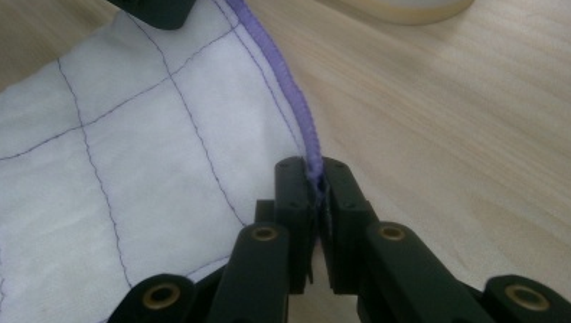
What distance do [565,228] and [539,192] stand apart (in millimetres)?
13

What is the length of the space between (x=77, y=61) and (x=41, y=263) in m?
0.10

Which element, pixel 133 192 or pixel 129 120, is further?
pixel 129 120

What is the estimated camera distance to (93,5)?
0.586 feet

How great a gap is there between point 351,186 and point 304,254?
0.02 metres

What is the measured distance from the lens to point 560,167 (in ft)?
0.38

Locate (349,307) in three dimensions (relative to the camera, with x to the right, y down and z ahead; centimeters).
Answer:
(2.1, 4.8, 10.3)

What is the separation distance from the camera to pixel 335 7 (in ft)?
0.51

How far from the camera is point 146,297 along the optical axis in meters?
0.05

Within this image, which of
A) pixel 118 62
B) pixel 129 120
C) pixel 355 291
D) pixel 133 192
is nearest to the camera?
pixel 355 291

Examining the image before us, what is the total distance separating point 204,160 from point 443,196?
3.42 inches

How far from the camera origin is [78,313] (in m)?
0.09

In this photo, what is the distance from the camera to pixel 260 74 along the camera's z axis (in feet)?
0.40

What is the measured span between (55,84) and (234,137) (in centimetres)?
10.5

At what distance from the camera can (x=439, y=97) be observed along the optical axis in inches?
5.15

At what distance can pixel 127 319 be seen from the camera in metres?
0.05

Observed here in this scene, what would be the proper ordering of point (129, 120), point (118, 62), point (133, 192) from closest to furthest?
point (133, 192) → point (129, 120) → point (118, 62)

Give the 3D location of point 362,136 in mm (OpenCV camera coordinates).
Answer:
(31, -10, 128)

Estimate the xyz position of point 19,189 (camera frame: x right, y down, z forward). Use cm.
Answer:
(-9.9, 1.0, 11.3)

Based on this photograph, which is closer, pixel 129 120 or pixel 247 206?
pixel 247 206

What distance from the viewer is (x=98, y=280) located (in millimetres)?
91

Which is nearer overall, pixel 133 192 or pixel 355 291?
pixel 355 291

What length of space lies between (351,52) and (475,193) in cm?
7.9
